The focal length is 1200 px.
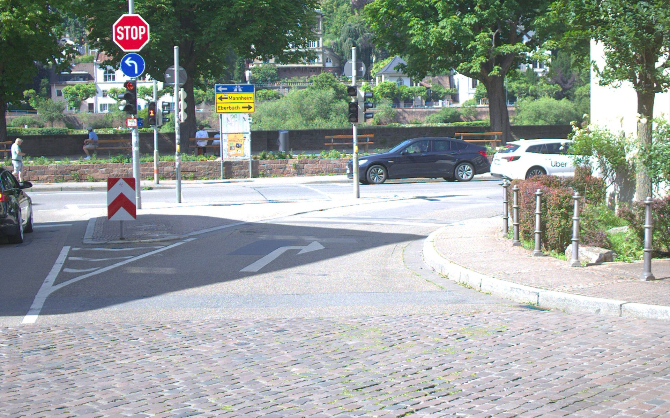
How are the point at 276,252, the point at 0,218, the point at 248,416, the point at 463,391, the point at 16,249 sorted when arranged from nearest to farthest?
1. the point at 248,416
2. the point at 463,391
3. the point at 276,252
4. the point at 16,249
5. the point at 0,218

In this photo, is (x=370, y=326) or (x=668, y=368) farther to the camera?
(x=370, y=326)

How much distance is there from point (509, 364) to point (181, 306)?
4.61 m

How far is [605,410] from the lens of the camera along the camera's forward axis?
23.5 ft

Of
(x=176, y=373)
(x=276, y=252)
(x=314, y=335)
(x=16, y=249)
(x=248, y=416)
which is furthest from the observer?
(x=16, y=249)

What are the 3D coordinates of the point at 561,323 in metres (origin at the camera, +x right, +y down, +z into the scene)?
(2.07, 1.07, 10.85)

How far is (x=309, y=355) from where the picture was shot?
359 inches

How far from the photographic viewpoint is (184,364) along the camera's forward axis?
8.89m

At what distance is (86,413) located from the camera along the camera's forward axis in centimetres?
717

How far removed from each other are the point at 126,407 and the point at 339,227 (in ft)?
53.6

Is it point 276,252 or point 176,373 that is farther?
point 276,252

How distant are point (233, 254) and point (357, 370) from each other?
9874mm

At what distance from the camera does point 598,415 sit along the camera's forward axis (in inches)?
278

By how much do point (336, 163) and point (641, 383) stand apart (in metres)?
38.1

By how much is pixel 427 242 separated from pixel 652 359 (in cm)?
1141

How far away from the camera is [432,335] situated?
10145 millimetres

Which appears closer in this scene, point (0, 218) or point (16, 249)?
point (16, 249)

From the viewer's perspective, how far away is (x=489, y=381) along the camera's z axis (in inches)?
315

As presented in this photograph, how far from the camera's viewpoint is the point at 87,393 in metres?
7.68

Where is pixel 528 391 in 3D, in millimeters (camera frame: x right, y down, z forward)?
(1233, 1174, 7540)

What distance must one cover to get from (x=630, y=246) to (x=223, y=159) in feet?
102

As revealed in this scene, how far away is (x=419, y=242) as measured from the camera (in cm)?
2032

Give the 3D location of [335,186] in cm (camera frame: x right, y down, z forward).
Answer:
(8, -55, 3691)
